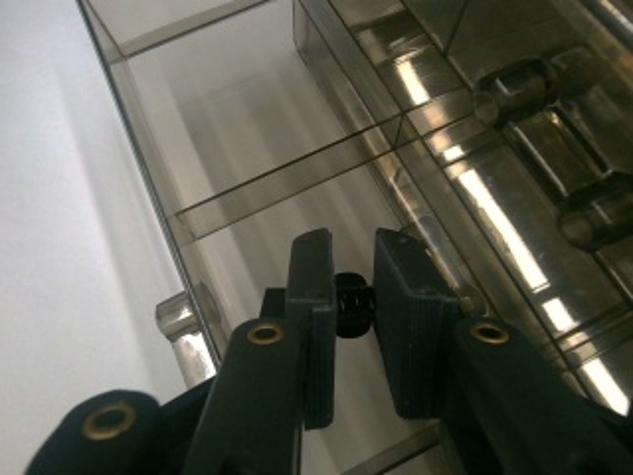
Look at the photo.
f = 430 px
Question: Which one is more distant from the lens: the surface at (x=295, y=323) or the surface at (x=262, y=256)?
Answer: surface at (x=262, y=256)

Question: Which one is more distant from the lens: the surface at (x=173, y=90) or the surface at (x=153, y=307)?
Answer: surface at (x=173, y=90)

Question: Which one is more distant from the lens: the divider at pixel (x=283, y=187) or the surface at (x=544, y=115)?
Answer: divider at pixel (x=283, y=187)

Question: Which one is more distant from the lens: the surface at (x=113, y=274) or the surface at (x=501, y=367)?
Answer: surface at (x=113, y=274)

